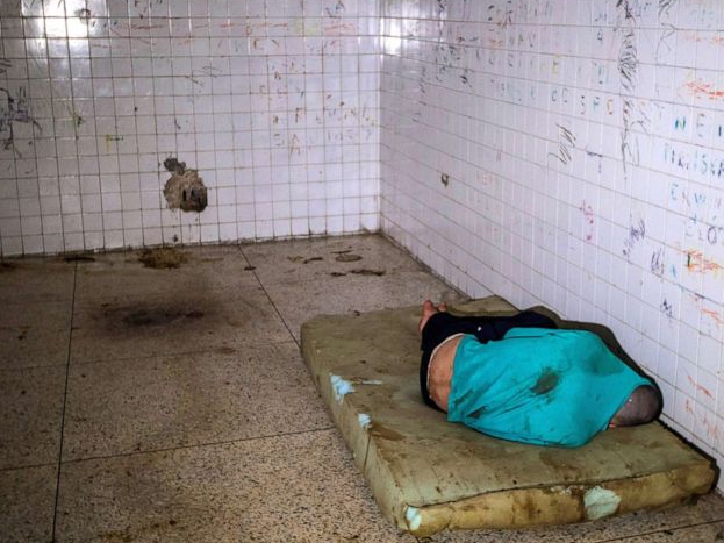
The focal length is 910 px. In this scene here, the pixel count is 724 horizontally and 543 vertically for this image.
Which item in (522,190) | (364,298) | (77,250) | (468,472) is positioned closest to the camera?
(468,472)

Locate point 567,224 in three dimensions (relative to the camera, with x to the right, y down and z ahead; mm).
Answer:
(895, -202, 3919)

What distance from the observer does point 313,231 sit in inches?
260

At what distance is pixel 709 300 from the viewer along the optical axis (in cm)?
301

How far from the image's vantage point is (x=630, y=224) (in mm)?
3431

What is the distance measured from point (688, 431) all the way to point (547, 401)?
24.2 inches

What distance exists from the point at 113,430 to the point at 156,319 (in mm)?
1335

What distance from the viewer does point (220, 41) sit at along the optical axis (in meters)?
6.10

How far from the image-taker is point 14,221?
612 cm

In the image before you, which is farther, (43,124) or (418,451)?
(43,124)

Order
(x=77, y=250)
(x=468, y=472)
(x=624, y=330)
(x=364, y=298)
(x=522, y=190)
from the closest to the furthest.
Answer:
(x=468, y=472) < (x=624, y=330) < (x=522, y=190) < (x=364, y=298) < (x=77, y=250)

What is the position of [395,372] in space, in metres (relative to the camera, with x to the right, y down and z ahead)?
(0.14, 0.41, 3.70)

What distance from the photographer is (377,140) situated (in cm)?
655

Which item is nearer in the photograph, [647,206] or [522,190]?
[647,206]

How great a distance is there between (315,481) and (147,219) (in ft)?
11.4

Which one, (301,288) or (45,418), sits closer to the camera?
(45,418)

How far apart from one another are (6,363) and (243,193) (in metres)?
2.35

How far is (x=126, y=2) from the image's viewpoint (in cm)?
591

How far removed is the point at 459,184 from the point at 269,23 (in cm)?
196

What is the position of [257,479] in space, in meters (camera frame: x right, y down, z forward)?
(-0.37, 0.74, 3.31)

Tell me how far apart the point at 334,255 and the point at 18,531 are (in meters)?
3.37

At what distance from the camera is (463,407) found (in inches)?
125

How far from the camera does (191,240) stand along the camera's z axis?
6407 millimetres
